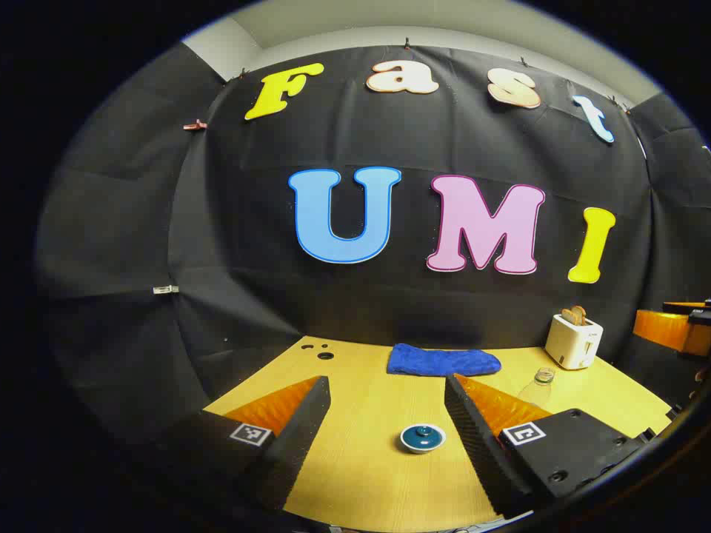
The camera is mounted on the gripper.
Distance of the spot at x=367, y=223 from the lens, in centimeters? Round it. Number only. 68
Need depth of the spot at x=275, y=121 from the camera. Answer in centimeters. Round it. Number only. 68
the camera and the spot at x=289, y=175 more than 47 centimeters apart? yes
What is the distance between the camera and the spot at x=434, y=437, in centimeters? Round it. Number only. 29
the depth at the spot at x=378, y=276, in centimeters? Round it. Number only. 71
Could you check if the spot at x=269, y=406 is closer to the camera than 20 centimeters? yes
